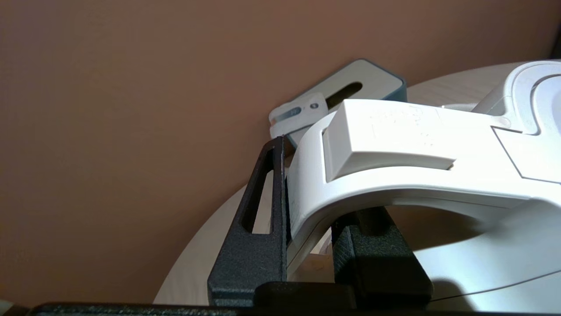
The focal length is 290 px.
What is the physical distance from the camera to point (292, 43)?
0.406m

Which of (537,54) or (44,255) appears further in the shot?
(537,54)

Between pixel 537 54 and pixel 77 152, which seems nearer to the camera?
pixel 77 152

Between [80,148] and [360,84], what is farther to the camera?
[360,84]

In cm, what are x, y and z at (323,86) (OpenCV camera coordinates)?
(6.6, -11.9, 45.4)

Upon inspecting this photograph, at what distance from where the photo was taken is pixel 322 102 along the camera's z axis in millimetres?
424

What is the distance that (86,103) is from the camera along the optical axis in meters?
0.341

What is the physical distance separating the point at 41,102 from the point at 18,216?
174 mm

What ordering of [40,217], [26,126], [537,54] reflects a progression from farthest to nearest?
[537,54] → [40,217] → [26,126]

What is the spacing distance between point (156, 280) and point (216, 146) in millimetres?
321

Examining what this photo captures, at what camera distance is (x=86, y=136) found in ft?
1.184

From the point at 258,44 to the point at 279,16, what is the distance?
45mm

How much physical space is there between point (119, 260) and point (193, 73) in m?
0.359

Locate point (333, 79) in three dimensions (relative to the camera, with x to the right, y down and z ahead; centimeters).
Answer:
(8.3, -13.0, 45.4)

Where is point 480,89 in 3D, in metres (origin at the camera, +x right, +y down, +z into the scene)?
(0.313, -0.113, 0.448)

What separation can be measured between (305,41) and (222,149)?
206mm

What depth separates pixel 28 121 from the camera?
12.83 inches

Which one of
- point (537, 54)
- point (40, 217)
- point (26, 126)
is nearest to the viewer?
point (26, 126)

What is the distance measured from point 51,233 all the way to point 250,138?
32.6 centimetres

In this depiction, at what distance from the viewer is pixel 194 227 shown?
528mm

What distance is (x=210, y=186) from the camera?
0.491 m

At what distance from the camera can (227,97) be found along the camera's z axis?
412 mm

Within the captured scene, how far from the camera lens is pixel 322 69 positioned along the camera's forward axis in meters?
0.452
